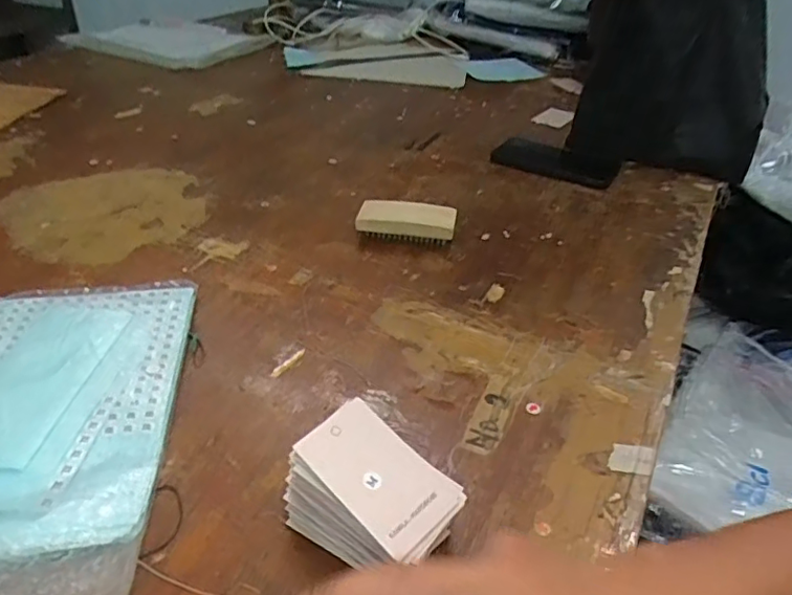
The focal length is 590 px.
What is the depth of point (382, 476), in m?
0.290
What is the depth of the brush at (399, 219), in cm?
60.6
